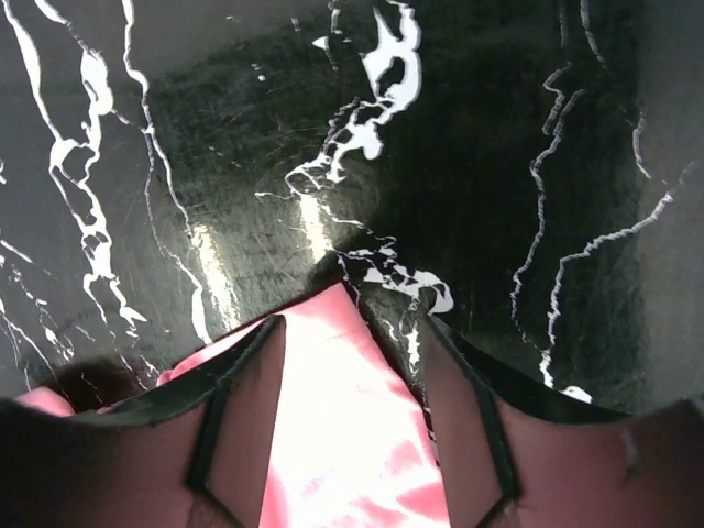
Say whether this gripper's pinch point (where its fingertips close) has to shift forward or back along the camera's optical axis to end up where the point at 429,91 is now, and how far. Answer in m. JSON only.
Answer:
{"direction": "back", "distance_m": 0.027}

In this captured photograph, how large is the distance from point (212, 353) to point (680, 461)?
6.87 inches

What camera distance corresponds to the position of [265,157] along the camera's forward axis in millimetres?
144

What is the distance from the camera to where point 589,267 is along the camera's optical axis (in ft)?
0.425

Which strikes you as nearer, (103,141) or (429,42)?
(429,42)

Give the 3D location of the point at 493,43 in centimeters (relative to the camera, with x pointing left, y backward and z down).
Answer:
(-3.6, -11.4, -6.0)

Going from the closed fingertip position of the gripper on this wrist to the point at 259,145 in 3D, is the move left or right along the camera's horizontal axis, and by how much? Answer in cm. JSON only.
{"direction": "left", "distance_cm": 3.1}

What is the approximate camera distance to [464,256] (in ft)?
0.454

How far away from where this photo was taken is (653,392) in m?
0.139

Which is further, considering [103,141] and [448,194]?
[103,141]

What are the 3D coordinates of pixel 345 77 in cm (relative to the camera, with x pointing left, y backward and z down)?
(0.3, -12.7, -5.7)

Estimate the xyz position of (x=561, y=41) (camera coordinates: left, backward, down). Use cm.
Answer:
(-5.3, -11.0, -5.8)

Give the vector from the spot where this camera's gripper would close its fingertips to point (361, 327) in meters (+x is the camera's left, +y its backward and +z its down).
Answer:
(-0.004, -0.008, 0.002)

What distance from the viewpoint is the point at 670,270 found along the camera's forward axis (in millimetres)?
124

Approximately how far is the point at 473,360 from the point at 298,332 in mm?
78

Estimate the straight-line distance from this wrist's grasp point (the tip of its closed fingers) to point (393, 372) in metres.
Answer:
0.028

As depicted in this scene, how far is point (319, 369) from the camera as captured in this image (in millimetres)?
166

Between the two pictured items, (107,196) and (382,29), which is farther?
(107,196)

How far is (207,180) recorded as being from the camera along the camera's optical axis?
0.504ft

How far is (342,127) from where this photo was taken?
133mm

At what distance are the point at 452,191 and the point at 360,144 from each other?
0.032m

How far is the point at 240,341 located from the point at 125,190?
8.9cm

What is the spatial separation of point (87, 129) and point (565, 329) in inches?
7.24

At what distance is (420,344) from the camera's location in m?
0.156

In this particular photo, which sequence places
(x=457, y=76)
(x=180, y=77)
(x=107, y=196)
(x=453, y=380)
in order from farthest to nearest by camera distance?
(x=107, y=196)
(x=180, y=77)
(x=457, y=76)
(x=453, y=380)

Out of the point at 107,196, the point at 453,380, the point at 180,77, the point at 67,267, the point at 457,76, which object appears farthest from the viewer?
the point at 67,267

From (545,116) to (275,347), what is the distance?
0.101 meters
